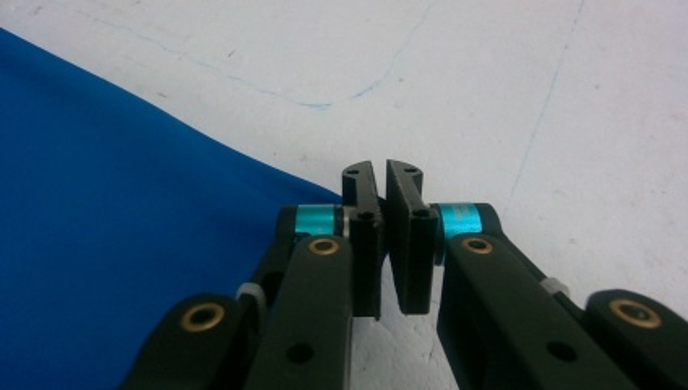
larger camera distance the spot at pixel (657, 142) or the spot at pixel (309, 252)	the spot at pixel (657, 142)
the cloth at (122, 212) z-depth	0.130 m
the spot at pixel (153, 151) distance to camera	0.143 m
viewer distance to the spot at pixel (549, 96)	0.158 m
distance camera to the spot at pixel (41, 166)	0.140 m
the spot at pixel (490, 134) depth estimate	0.149 m
